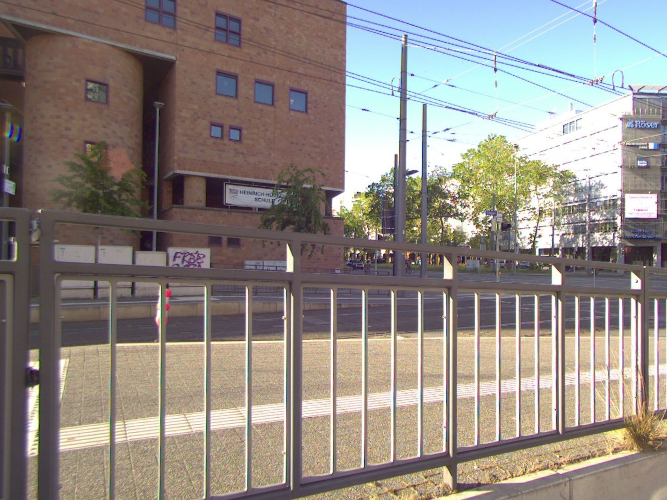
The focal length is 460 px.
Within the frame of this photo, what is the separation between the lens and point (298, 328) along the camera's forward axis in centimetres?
876

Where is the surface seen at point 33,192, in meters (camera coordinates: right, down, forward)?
(-16.18, -3.01, 25.97)

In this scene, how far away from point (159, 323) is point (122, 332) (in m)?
1.15

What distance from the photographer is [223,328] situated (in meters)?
8.86

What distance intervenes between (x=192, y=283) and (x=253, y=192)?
717 inches

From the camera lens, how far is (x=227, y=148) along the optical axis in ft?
99.2

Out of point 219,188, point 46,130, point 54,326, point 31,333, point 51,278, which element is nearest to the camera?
point 31,333

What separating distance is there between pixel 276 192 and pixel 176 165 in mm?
6701

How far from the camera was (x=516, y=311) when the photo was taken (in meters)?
11.7

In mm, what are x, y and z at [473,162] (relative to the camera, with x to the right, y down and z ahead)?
(21551, -12906, 69821)

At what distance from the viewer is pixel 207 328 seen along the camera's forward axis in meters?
8.86

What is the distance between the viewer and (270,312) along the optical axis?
1158cm

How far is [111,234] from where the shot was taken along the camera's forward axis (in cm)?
2716

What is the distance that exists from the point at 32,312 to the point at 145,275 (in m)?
3.70

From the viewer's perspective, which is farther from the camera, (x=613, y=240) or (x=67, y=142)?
(x=613, y=240)

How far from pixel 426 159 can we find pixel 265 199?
1122 cm

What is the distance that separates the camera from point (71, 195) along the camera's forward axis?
21916 millimetres

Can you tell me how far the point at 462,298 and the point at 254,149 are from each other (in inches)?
793

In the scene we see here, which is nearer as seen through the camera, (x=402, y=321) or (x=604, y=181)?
(x=402, y=321)

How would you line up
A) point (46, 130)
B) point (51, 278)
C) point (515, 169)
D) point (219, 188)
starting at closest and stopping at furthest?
point (51, 278) < point (46, 130) < point (219, 188) < point (515, 169)

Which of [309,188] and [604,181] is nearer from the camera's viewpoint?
[309,188]

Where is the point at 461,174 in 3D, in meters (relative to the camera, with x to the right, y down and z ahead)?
(17.28, -9.80, 61.19)

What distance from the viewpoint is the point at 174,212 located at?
93.9ft
